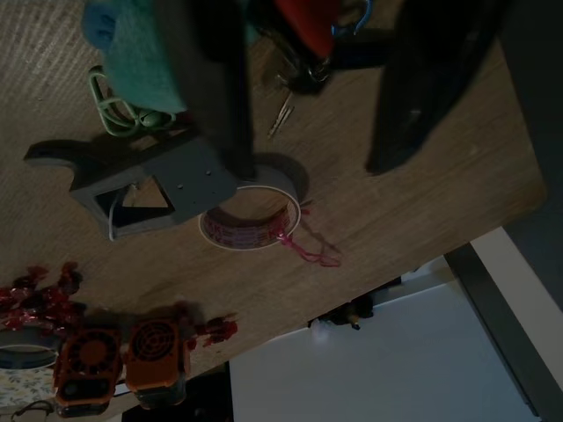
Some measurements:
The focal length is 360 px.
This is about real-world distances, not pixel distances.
The estimated distance from the spot at x=70, y=346 to the spot at x=4, y=290 is 10.7 cm.
The distance of the spot at x=196, y=156 from the spot at x=312, y=274 is about 27.9 cm.
In camera coordinates, the spot at x=89, y=83 has a depth of 21.2 cm.
Taking depth into account, the spot at x=89, y=83 and the spot at x=259, y=236 are 20.3 cm apart.
